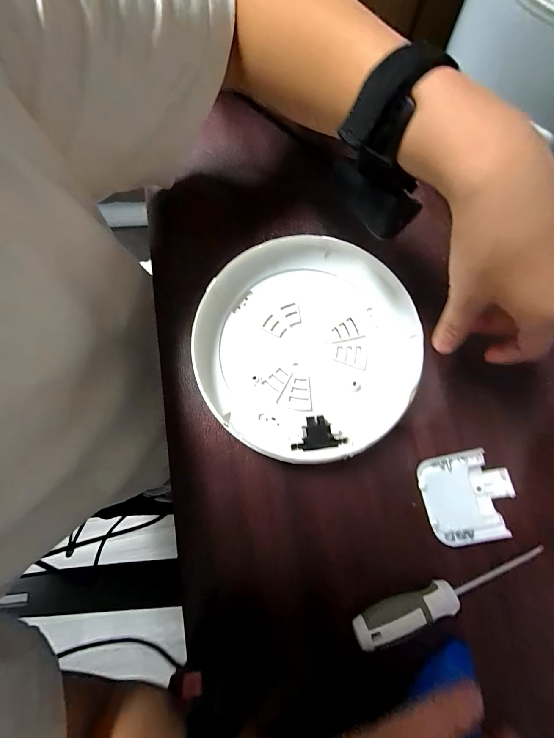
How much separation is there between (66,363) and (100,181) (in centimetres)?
16.8

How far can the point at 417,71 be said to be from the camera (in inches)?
5.99

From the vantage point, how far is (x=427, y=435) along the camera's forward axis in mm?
300

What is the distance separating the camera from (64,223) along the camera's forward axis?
20.5 cm

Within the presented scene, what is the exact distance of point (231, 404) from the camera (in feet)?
0.938

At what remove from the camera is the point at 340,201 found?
0.331 metres

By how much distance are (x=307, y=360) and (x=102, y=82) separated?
0.248 m

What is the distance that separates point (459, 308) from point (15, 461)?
11.74 inches

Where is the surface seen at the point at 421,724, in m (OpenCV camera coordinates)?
(0.083, 0.205, 0.186)

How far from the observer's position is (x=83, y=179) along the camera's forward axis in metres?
0.250

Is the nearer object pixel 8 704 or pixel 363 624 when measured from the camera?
pixel 8 704

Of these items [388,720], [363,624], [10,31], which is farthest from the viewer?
[363,624]

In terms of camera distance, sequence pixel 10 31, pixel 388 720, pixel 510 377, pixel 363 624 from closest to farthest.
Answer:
1. pixel 10 31
2. pixel 388 720
3. pixel 363 624
4. pixel 510 377

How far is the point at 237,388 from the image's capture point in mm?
291

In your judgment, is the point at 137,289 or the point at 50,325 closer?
the point at 50,325

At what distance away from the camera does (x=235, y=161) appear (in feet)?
1.097

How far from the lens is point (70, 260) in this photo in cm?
21.8

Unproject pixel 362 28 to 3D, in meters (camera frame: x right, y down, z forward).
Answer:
(0.050, -0.201, 0.174)

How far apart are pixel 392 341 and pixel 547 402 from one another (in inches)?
6.41

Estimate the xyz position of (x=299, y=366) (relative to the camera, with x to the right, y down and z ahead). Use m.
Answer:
(0.021, -0.004, 0.298)

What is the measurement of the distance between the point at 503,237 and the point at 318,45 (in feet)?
0.548

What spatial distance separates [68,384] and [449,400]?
0.339 m

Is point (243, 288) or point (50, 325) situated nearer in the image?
point (50, 325)
